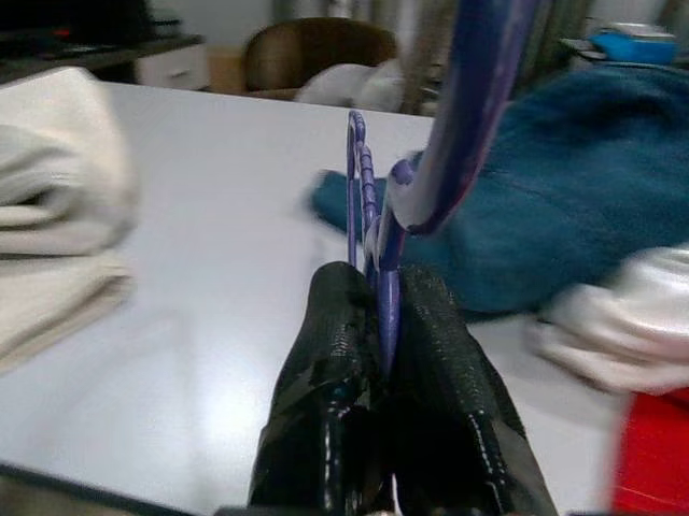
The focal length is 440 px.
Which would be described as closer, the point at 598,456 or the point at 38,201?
the point at 598,456

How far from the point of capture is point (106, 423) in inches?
8.53

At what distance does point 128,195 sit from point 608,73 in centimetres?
40.1

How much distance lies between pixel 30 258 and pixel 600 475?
14.93 inches

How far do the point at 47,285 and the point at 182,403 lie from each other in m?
0.144

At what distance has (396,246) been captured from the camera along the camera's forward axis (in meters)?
0.073

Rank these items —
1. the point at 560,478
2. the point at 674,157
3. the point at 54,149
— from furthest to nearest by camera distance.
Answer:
the point at 54,149 → the point at 674,157 → the point at 560,478

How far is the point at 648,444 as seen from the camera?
0.712 ft

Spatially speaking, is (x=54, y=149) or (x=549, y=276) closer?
(x=549, y=276)

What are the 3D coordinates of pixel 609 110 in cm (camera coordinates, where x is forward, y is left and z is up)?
(30.5, -18.8, 10.1)

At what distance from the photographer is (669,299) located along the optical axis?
232 mm

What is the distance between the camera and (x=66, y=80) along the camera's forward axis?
471mm

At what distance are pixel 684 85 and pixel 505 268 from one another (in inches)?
7.13

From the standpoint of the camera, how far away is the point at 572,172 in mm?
288

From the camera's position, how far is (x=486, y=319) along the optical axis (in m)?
0.295

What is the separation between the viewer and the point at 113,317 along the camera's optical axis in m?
0.278

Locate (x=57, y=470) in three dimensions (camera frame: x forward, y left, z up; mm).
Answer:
(196, 127, -97)

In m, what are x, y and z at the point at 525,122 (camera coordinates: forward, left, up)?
(0.329, -0.139, 0.100)

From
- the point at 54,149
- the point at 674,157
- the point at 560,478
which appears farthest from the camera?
the point at 54,149

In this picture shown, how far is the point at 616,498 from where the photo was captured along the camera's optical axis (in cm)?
19.7

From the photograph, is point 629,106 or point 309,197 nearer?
point 629,106

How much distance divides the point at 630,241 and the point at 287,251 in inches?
9.27

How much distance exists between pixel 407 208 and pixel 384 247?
0.013 m
